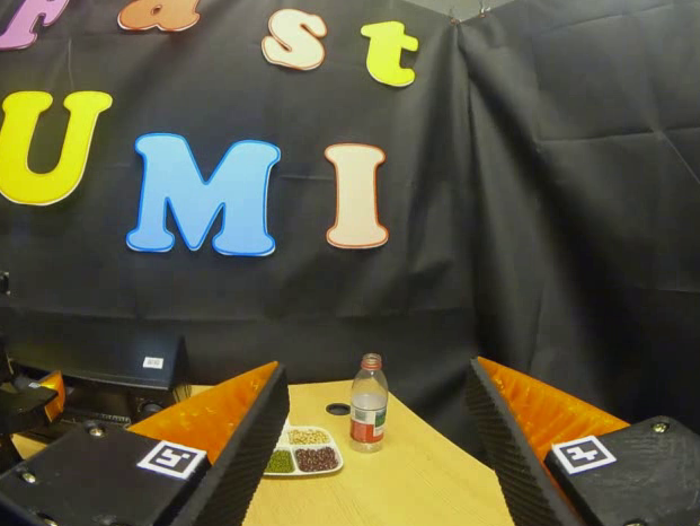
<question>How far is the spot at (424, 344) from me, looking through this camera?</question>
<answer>948 mm</answer>
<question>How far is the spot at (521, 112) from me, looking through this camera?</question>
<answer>786 mm</answer>
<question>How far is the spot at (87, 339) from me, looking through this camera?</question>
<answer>469 mm</answer>
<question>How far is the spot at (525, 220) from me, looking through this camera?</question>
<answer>813 mm</answer>
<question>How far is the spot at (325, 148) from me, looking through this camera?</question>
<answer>830 mm</answer>
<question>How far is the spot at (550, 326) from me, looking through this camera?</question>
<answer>740 mm</answer>
